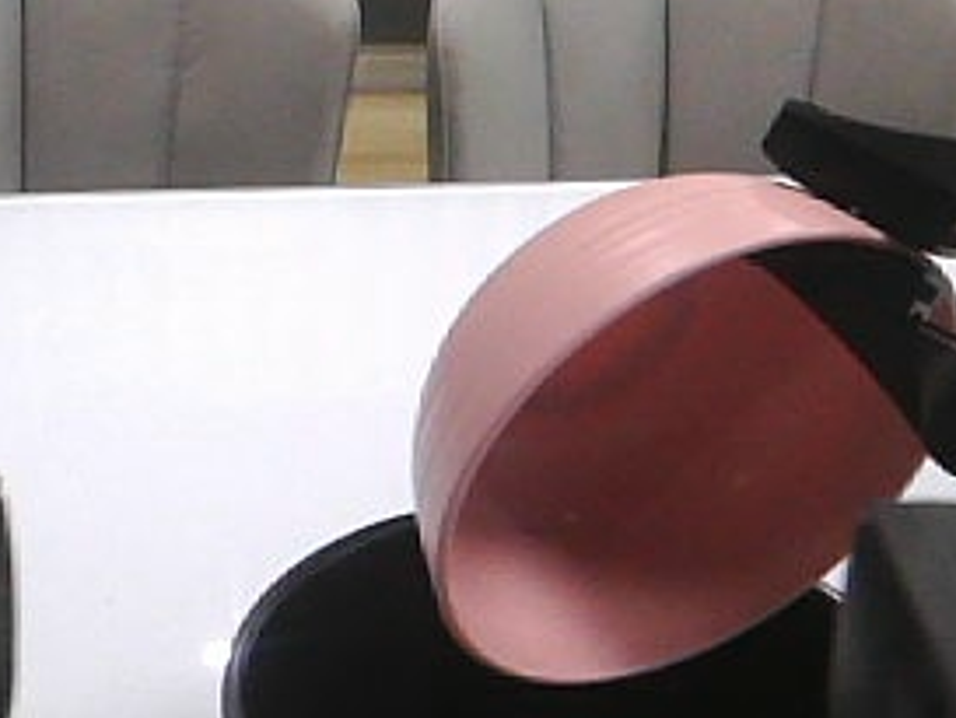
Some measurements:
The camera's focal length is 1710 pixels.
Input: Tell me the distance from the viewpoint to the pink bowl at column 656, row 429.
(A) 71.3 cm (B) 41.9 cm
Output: (B)
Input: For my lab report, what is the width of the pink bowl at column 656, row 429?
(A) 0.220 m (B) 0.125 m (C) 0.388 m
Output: (B)
